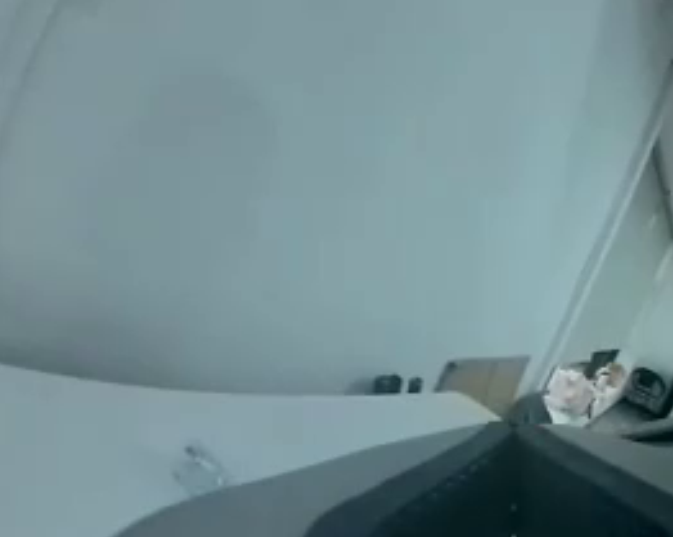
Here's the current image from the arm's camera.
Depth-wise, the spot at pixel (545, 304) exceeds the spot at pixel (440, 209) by 57.9 centimetres.
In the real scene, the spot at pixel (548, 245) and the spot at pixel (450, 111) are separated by 74.8 centimetres, point to point.
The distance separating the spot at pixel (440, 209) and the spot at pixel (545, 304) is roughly 89.0 centimetres.
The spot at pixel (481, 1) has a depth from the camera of 64.3 centimetres.
